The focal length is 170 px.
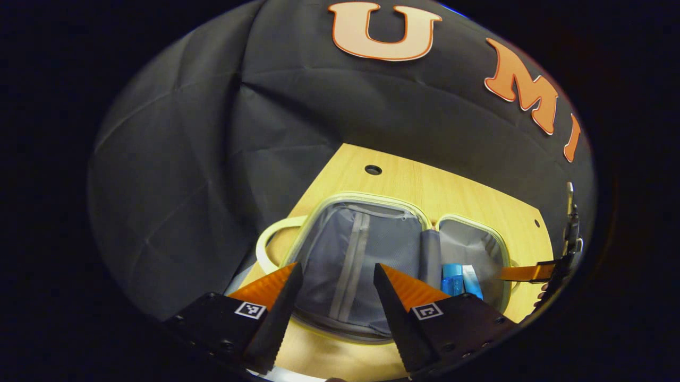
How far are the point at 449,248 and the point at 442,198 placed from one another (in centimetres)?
21.0

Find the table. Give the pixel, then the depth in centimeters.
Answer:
(414, 180), 53.0 centimeters

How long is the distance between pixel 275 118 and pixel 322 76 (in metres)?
0.27

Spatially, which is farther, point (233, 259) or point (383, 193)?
point (233, 259)

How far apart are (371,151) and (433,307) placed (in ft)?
2.13

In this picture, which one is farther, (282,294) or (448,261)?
(448,261)

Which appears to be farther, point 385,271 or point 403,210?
point 403,210

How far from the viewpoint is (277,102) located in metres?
0.52

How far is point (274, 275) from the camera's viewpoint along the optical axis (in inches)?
4.38

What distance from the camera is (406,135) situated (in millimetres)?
527

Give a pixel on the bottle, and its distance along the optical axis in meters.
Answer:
(452, 278), 0.232 meters

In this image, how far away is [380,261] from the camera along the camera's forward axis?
26.6 centimetres

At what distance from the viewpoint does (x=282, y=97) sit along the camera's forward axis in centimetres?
51.0

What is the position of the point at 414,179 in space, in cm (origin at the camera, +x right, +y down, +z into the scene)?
(25.3, -5.9, 53.5)

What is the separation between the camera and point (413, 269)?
244 mm

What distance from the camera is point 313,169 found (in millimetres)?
742

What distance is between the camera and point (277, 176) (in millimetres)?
721

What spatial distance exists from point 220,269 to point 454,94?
1234 mm

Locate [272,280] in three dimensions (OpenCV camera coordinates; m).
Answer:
(-0.049, 0.071, 0.103)

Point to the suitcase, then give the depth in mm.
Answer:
(366, 199), 343 mm
